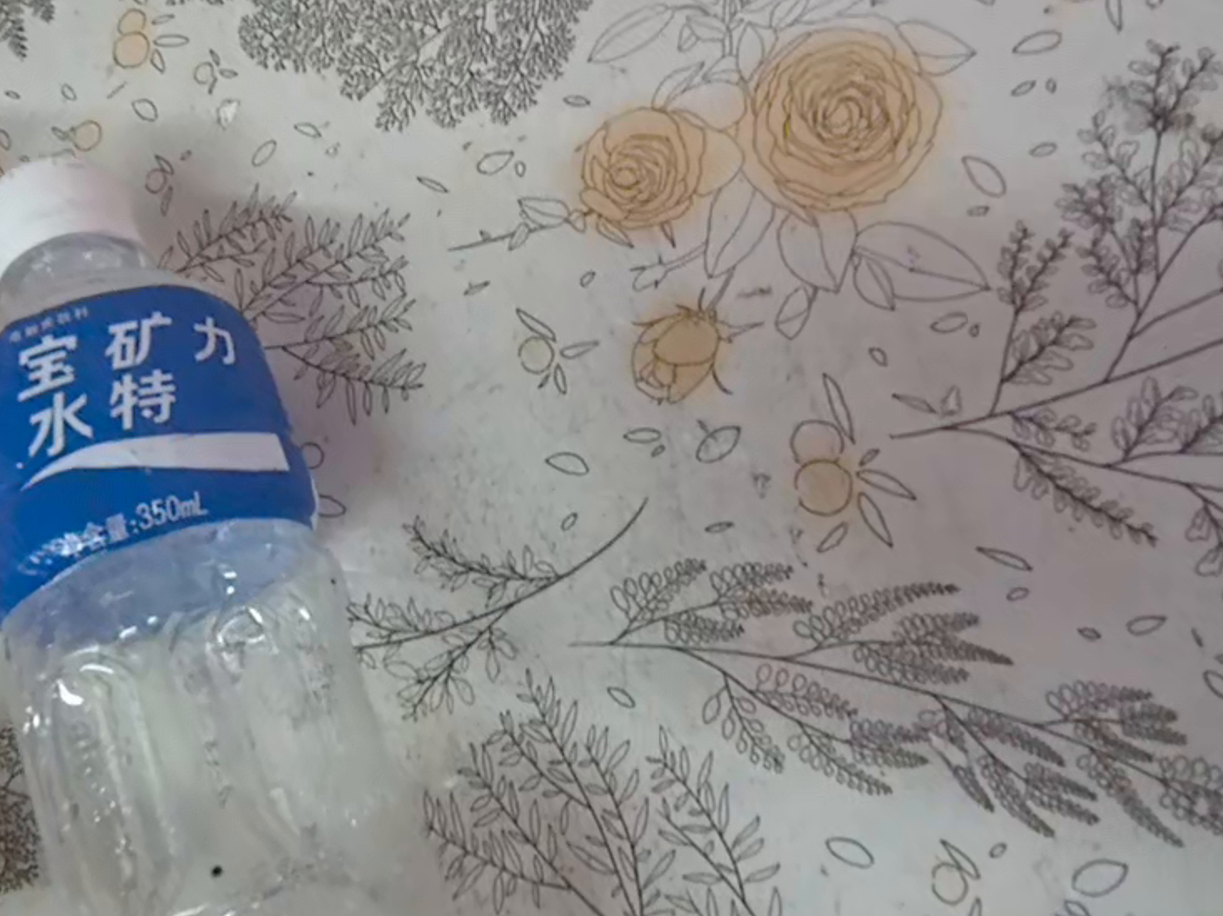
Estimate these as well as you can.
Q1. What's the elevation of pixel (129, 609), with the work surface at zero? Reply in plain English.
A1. It's 6 centimeters up.

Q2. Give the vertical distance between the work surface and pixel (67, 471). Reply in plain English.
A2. It's 6 centimeters up.

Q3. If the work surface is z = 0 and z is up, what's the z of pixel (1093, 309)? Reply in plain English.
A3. Its height is 0 centimeters.

